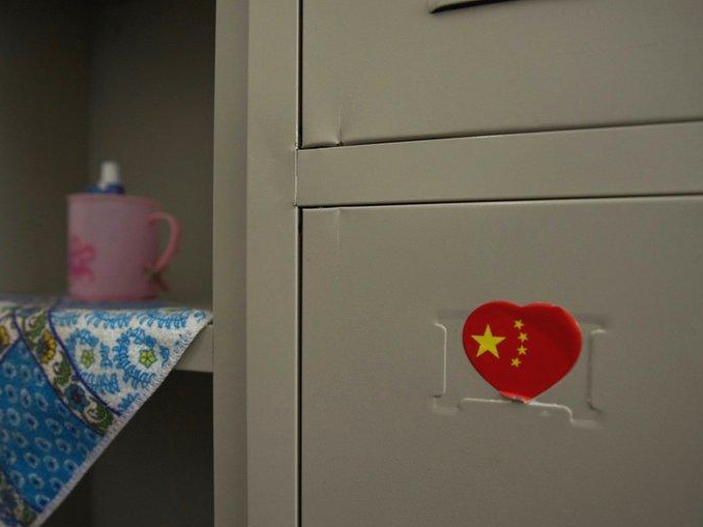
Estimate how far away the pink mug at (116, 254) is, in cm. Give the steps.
Edge pixels: (67, 240), (180, 240)
Actual size ≈ 12.6 cm
Size in the image = 180 − 67 = 113 px
Focal length ≈ 580 px
Distance = focal length × actual size / size in the image = 580 × 12.6 / 113 = 64.7 cm
